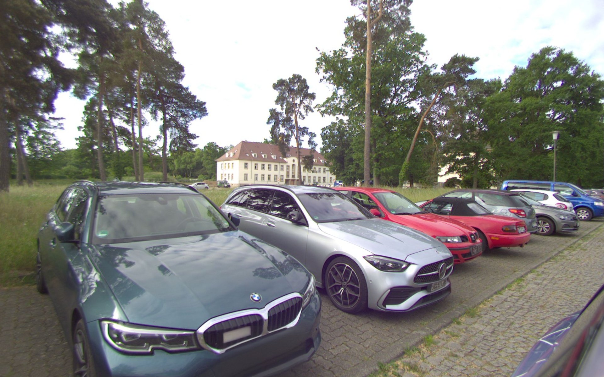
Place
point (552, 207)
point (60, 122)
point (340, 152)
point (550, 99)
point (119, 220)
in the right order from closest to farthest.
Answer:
point (119, 220) → point (552, 207) → point (60, 122) → point (550, 99) → point (340, 152)

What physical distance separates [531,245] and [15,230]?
11.1 meters

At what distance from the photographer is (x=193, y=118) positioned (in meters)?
47.9

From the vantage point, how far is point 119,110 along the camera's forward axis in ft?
158

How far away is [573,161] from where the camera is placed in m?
54.0

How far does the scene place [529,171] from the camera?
55269 mm

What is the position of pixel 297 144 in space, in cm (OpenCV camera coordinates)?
(-8, -738, 5841)

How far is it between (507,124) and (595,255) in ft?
171

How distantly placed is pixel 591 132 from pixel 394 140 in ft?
134

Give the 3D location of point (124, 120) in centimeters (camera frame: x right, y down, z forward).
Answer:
(-2700, -963, 4849)

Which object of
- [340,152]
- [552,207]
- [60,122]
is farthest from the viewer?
[340,152]

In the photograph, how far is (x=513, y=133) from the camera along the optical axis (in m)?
59.9

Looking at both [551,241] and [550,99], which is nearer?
[551,241]

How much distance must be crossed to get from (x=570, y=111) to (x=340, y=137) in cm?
4293

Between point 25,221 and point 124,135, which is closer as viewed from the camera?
point 25,221

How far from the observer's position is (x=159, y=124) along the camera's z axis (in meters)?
41.2

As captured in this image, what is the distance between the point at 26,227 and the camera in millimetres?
4550

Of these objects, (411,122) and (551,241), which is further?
(411,122)

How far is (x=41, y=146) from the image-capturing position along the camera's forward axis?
7829 cm

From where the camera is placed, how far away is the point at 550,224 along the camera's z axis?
10.4m

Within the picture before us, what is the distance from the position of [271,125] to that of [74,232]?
56.1 meters

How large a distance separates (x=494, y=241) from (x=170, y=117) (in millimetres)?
42833

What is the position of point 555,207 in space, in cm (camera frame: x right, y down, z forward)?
(861, 74, 1044)
